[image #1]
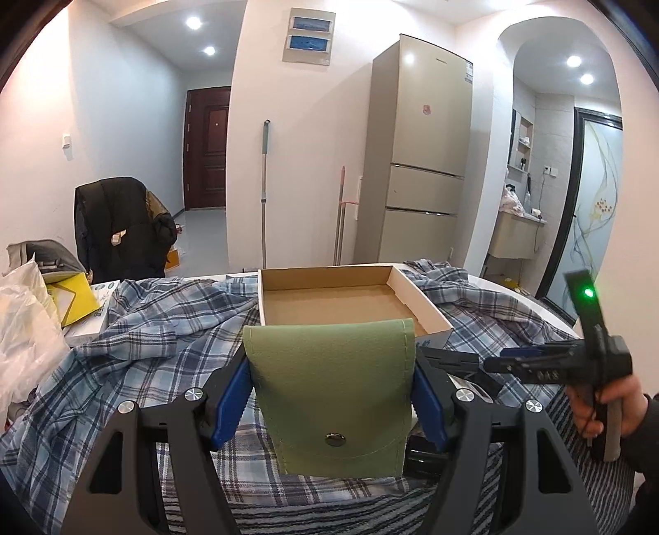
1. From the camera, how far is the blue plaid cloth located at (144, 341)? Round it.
About 9 in
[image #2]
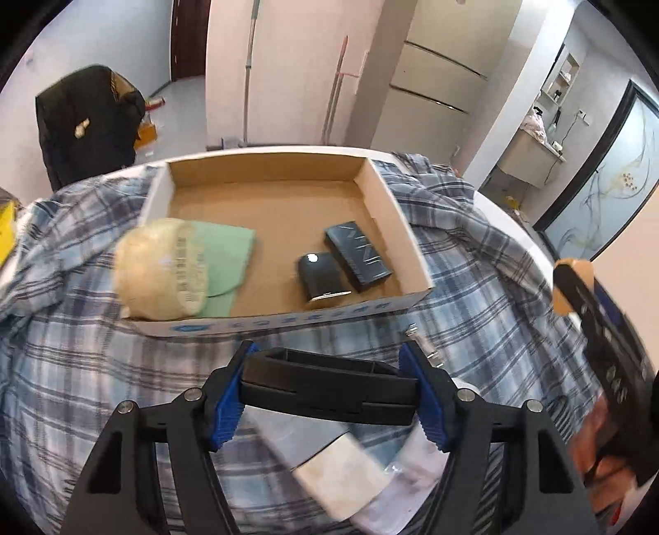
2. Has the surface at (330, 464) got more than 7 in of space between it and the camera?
No
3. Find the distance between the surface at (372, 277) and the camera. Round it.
About 9 in
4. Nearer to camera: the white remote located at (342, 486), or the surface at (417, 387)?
The surface at (417, 387)
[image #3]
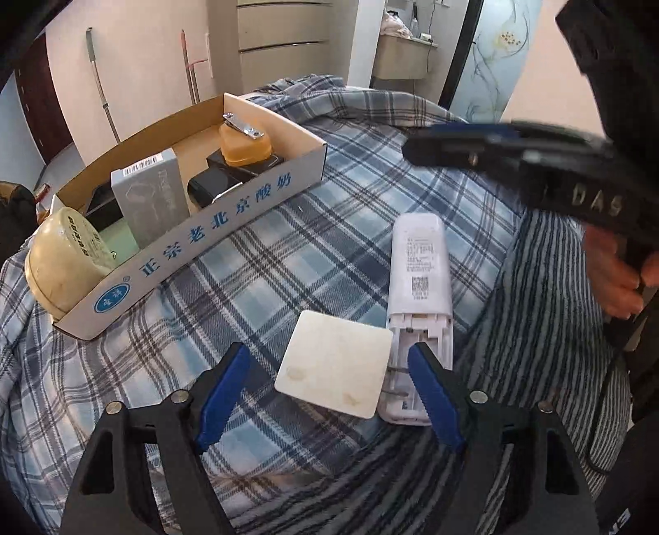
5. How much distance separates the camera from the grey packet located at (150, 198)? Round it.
About 5 in
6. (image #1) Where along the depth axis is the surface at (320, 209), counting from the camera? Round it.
About 68 in
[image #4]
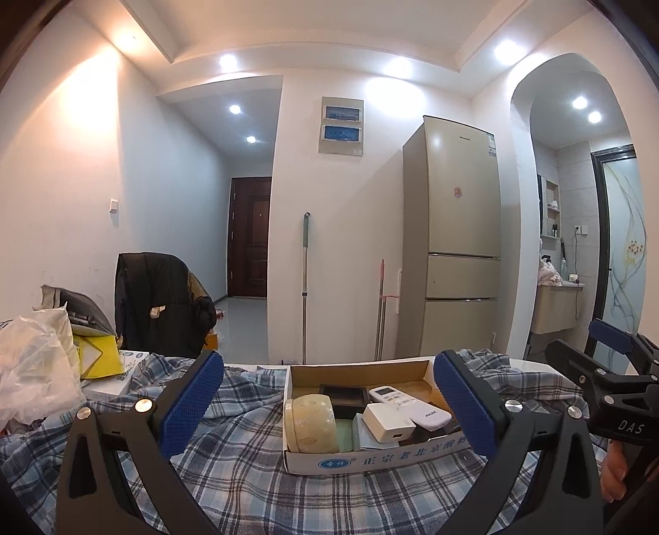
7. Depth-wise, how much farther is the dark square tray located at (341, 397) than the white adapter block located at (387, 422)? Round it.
About 4 in
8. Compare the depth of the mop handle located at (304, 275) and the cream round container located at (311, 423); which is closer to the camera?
The cream round container
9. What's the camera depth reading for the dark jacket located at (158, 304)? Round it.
About 47 in
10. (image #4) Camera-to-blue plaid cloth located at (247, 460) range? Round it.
About 8 in
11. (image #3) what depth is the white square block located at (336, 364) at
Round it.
About 4 in
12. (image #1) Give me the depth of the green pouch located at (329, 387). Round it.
About 4 in
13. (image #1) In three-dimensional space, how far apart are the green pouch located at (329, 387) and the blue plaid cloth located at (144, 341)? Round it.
About 10 in
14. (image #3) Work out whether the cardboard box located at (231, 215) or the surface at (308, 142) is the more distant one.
The surface at (308, 142)
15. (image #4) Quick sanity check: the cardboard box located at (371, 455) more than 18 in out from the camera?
No
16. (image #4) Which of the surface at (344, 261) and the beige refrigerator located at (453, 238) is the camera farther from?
The surface at (344, 261)
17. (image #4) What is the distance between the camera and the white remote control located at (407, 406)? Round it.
About 11 in
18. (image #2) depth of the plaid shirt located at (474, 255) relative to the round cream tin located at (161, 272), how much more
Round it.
About 7 in
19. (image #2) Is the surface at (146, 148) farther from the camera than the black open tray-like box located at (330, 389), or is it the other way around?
The surface at (146, 148)
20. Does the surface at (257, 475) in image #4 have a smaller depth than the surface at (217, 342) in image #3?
No
